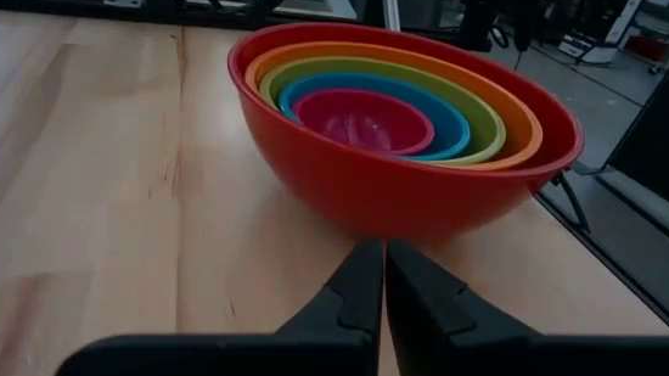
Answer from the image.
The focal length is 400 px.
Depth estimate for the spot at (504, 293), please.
28.0 cm
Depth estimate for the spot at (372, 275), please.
8.0 cm
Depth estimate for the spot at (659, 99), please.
194.8 cm
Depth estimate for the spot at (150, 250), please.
26.9 cm
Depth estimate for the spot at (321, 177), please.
23.3 cm
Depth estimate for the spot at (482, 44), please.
84.0 cm
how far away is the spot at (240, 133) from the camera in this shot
40.8 cm
